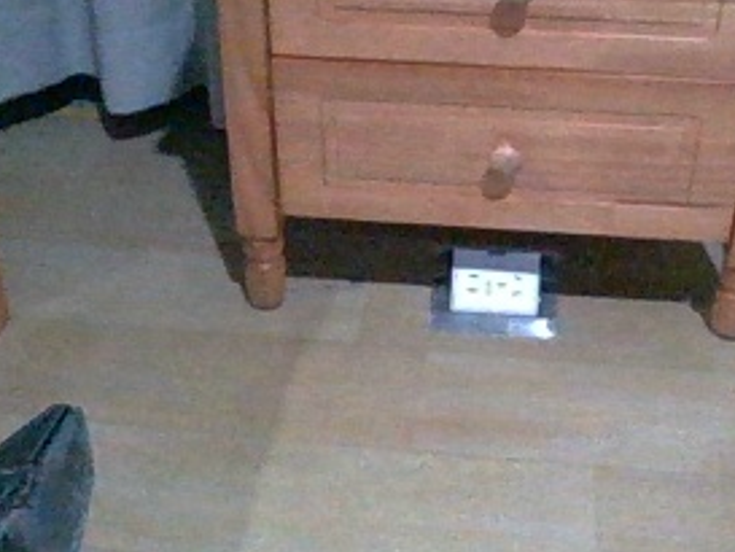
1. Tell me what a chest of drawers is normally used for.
A chest of drawers is normally used for storing clothes and other household items.
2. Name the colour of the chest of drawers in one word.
Brown
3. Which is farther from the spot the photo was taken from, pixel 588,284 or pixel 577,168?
pixel 588,284
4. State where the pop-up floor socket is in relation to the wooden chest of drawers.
The pop-up floor socket is on the floor at the front lower edge of the wooden chest of drawers.
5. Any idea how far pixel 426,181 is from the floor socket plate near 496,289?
roughly 5.6 inches
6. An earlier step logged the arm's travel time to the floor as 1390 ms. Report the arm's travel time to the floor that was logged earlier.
The logged travel time to the floor was 1390 ms.
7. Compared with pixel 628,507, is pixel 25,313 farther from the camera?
yes
